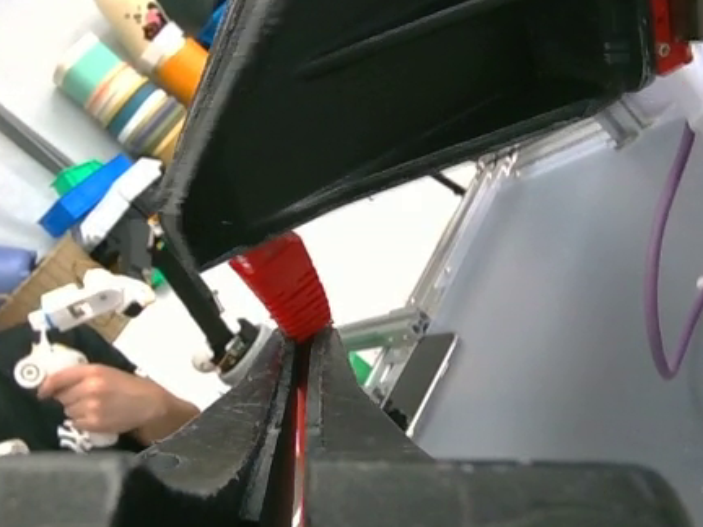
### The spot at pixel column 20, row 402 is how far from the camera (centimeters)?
Relative to the camera, the spot at pixel column 20, row 402 sits at a depth of 86.3 cm.

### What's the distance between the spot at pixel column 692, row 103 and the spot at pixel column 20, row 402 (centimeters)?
The spot at pixel column 20, row 402 lies at a distance from the spot at pixel column 692, row 103 of about 86.6 cm.

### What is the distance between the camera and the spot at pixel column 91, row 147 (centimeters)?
The spot at pixel column 91, row 147 is at a depth of 238.1 cm.

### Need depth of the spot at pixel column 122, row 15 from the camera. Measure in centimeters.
The spot at pixel column 122, row 15 sits 246.1 cm from the camera.

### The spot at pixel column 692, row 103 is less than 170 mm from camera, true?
no

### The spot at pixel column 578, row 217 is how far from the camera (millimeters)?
Seen from the camera, the spot at pixel column 578, row 217 lies at a depth of 699 mm.

